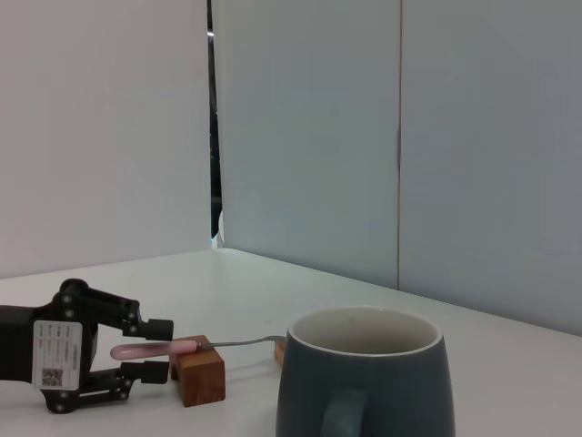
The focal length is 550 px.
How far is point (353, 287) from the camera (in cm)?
73.0
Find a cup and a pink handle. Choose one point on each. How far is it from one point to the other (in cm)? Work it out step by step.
Cup: at (365, 373), depth: about 25.6 cm
Pink handle: at (122, 352), depth: about 41.4 cm
Difference in the image plane: about 16.4 cm
Depth difference = 41.4 - 25.6 = 15.8 cm
Straight-line distance = sqrt(difference in the image plane^2 + depth difference^2) = sqrt(16.4^2 + 15.8^2) = 22.8 cm
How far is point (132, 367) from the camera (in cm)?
40.6
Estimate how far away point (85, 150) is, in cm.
84.0
